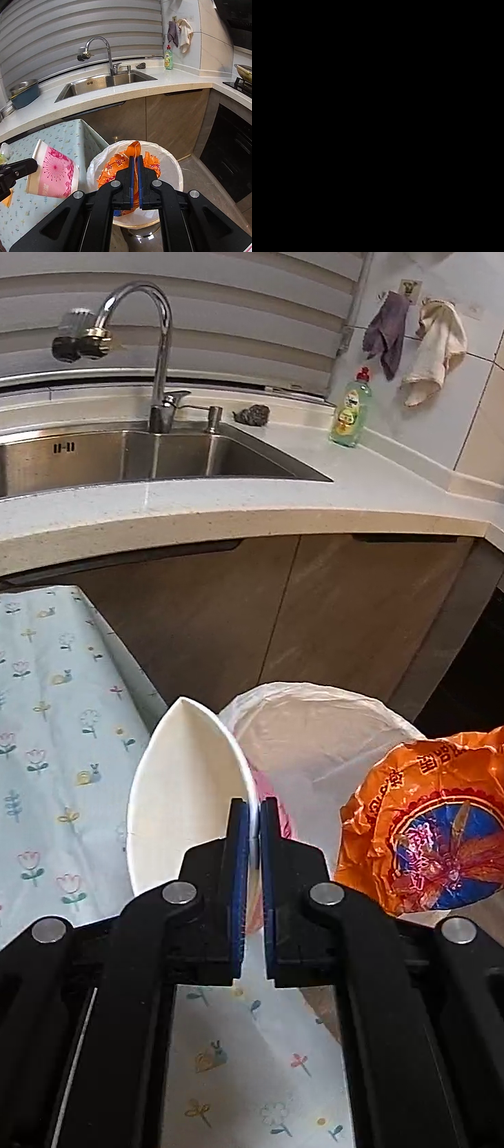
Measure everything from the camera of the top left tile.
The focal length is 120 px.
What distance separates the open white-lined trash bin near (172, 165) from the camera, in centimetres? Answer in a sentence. The distance from the camera to the open white-lined trash bin near (172, 165) is 29 cm.
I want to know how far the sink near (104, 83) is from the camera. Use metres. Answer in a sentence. From the viewpoint of this photo, the sink near (104, 83) is 0.93 m away.
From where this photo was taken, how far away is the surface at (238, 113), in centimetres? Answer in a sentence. The surface at (238, 113) lies at roughly 48 cm from the camera.
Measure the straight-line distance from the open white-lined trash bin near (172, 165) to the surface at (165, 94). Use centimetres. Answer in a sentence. The distance of the open white-lined trash bin near (172, 165) from the surface at (165, 94) is about 40 cm.
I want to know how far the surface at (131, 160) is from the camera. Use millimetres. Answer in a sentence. The camera is separated from the surface at (131, 160) by 113 mm.
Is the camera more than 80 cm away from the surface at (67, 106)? No.
